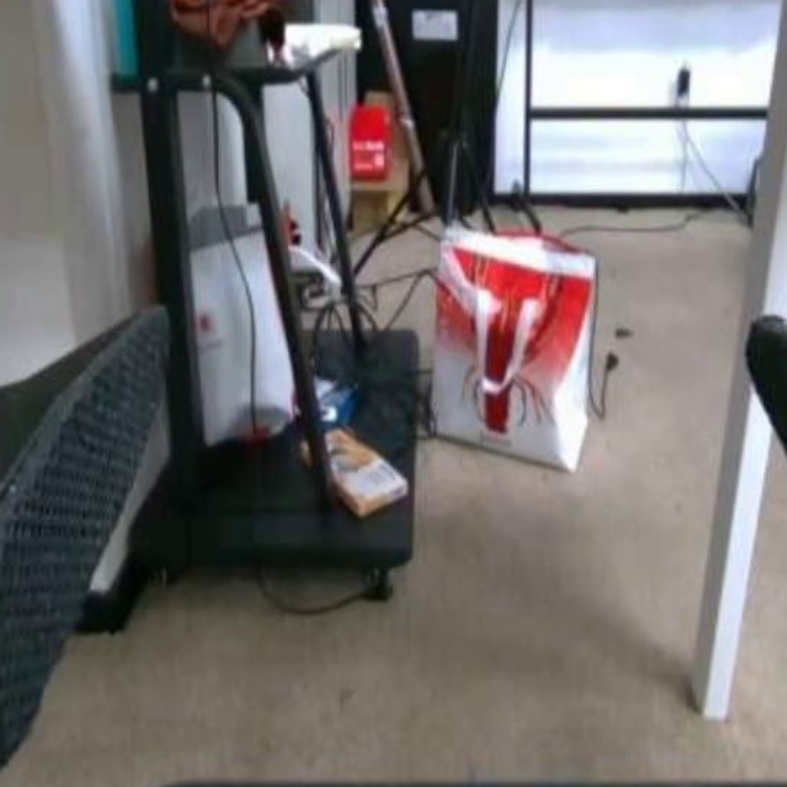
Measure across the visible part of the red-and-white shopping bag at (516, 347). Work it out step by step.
Actual span ≈ 28.7 cm
Opposite edges: (435, 343), (591, 351)
Apparent span = √((591 - 435)² + (351 - 343)²) = 156 px
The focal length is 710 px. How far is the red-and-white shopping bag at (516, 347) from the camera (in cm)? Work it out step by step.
Distance = focal length × actual span / apparent span = 710 × 28.7 / 156 = 130.6 cm
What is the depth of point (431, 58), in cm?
269.1
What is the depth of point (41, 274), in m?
0.856
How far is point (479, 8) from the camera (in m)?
2.663
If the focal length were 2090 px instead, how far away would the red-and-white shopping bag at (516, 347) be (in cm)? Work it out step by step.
Distance = focal length × actual span / apparent span = 2090 × 28.7 / 156 = 384.5 cm
